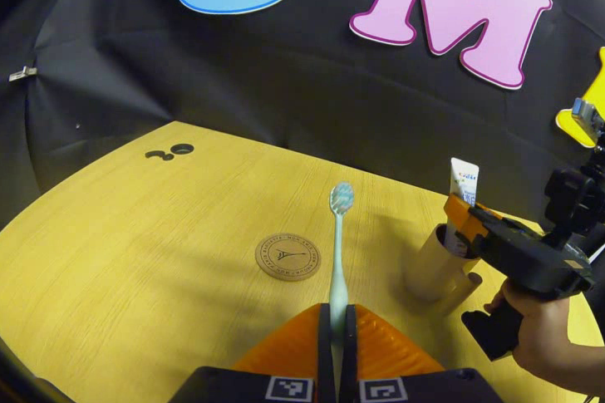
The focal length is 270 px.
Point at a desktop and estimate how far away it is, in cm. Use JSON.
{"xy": [142, 245], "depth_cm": 27.6}
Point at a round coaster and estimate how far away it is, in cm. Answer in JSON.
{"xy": [288, 257], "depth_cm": 34.5}
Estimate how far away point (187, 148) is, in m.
0.511
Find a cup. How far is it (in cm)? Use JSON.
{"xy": [428, 271], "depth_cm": 31.8}
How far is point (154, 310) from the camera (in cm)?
21.0
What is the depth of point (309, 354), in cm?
8.7
